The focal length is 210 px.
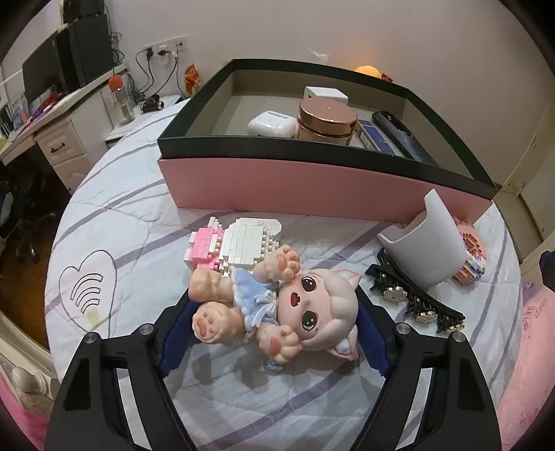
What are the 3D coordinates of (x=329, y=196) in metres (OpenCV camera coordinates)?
(0.037, -0.021, 0.135)

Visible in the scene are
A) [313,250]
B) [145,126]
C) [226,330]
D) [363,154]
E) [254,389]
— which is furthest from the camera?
[145,126]

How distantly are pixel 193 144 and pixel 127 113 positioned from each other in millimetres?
1034

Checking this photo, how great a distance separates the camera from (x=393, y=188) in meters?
0.124

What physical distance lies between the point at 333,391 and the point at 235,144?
14.4cm

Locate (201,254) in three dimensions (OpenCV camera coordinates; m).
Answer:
(-0.037, 0.014, 0.107)

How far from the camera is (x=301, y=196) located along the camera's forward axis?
0.448 ft

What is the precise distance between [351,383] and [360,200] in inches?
4.53

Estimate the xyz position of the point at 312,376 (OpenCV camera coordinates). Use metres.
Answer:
(0.021, 0.078, 0.091)

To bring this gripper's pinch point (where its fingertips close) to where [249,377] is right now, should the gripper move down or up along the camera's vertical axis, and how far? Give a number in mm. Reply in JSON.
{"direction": "down", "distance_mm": 42}

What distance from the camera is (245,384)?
0.286ft

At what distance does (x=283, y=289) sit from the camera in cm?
8.6

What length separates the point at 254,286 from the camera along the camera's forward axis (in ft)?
0.272

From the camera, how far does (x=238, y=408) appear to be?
79 mm

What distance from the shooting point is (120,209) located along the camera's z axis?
0.470 ft

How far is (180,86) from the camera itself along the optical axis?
897mm

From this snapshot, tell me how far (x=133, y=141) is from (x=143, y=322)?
0.210m

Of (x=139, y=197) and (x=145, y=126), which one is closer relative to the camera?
(x=139, y=197)

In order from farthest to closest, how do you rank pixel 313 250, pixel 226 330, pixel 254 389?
pixel 313 250 → pixel 254 389 → pixel 226 330

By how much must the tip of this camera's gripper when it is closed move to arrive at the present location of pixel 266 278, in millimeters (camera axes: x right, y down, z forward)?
(-2, -14, -44)

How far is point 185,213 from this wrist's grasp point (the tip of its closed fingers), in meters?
0.079

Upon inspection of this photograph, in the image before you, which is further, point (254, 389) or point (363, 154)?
point (363, 154)

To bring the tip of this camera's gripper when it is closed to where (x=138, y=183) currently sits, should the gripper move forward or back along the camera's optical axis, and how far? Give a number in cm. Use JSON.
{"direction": "forward", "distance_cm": 3.0}

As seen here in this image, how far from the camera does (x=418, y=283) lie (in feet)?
0.383

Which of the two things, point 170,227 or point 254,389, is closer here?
point 254,389

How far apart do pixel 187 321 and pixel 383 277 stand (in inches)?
4.50

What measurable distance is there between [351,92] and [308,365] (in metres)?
0.341
